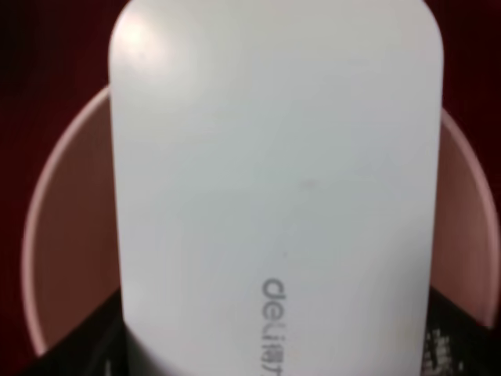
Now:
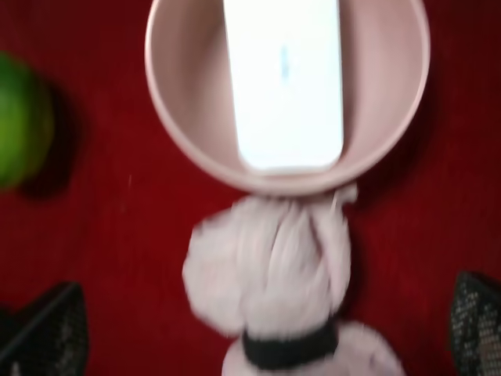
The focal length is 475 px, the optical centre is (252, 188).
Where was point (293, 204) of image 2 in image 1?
out of view
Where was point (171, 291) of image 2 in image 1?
out of view
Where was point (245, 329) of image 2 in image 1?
out of view
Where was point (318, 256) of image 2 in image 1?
out of view
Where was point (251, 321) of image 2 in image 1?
out of view
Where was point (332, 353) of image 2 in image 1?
out of view
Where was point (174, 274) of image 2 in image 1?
out of view
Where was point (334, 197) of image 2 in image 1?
out of view
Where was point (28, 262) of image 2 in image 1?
out of view
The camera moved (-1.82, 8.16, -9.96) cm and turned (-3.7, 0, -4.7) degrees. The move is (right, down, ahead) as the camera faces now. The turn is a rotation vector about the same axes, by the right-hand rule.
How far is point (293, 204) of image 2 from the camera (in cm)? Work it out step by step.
In image 1: out of view, so can't triangulate
Estimated depth: about 26.1 cm
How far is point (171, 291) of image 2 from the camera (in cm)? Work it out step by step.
In image 1: out of view, so can't triangulate
Estimated depth: about 33.6 cm
